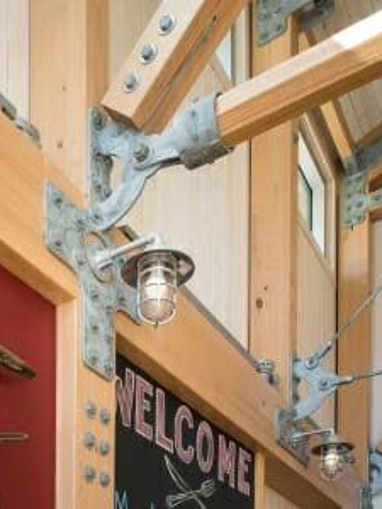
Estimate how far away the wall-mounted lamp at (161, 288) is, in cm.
247.5
